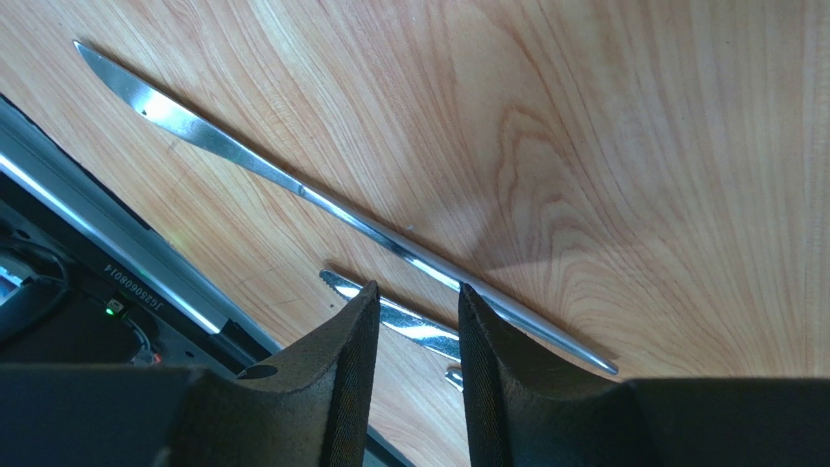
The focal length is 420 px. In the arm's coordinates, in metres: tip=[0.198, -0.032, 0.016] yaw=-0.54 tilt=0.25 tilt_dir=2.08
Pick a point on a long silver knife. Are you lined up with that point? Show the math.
Long silver knife: pixel (292, 185)
Going straight down, the gripper lands at: (425, 269)
Error right in the image: about -0.047 m
Error up in the image: about 0.029 m
Image right, in the arm's axes = (cos(yaw), sin(yaw)) = (cos(-0.54), sin(-0.54)) = (0.858, -0.514)
Image up, in the arm's axes = (-sin(yaw), cos(yaw)) = (0.514, 0.858)
Move = error right * image right + error up * image up = -0.047 * (0.858, -0.514) + 0.029 * (0.514, 0.858) = (-0.025, 0.049) m
New position = tip + move = (0.198, -0.032) + (-0.025, 0.049) = (0.173, 0.017) m
Length of the move = sqrt((-0.025)^2 + 0.049^2) = 0.055 m
Lined up (within 0.02 m)? 0.055 >= 0.02, so no
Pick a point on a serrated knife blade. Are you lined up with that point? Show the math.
Serrated knife blade: pixel (414, 323)
Going straight down, the gripper lands at: (425, 269)
Error right in the image: about -0.005 m
Error up in the image: about -0.037 m
Image right, in the arm's axes = (cos(yaw), sin(yaw)) = (cos(-0.54), sin(-0.54)) = (0.858, -0.514)
Image up, in the arm's axes = (-sin(yaw), cos(yaw)) = (0.514, 0.858)
Move = error right * image right + error up * image up = -0.005 * (0.858, -0.514) + (-0.037) * (0.514, 0.858) = (-0.023, -0.029) m
New position = tip + move = (0.198, -0.032) + (-0.023, -0.029) = (0.175, -0.061) m
Length of the move = sqrt((-0.023)^2 + (-0.029)^2) = 0.037 m
Lined up (within 0.02 m)? 0.037 >= 0.02, so no
